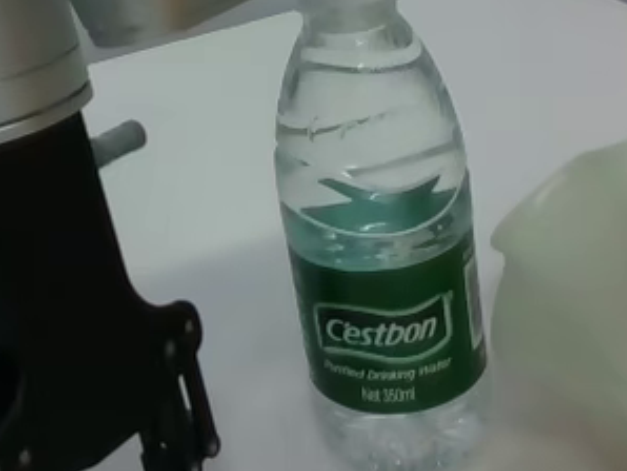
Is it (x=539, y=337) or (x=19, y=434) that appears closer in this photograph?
(x=19, y=434)

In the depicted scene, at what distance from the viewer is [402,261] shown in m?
0.384

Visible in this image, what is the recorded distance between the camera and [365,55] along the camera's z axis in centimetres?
36.9

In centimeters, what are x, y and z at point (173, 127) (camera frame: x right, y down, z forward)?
(-7.8, -6.0, 70.3)

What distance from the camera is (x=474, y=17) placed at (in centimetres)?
78.4

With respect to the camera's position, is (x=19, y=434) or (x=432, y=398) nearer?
(x=19, y=434)

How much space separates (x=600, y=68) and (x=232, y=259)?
24.7 cm

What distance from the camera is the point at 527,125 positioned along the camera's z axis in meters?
0.644

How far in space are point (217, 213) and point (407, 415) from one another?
0.727 ft

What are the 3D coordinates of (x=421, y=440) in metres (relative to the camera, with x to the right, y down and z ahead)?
(0.034, 0.065, 0.416)

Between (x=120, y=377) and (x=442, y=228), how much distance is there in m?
0.110

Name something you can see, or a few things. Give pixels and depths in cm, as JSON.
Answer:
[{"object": "bottle", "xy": [383, 257], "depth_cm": 38.3}]

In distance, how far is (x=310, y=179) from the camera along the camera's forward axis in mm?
382

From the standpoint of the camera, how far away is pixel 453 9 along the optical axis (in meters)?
0.804

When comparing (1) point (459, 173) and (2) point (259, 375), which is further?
(2) point (259, 375)

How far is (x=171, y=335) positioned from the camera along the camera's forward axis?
0.356m

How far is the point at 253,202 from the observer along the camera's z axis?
0.611 m

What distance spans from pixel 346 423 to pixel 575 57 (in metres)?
0.356
